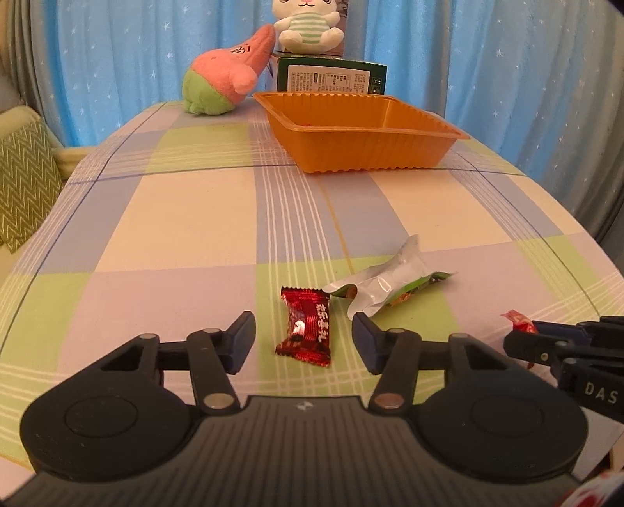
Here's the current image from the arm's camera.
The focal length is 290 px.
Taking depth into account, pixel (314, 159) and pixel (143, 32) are 908 millimeters apart.
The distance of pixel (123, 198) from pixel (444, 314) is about 352 millimeters.
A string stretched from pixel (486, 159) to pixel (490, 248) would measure 310 millimeters.
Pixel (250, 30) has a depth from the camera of 698 millimeters.
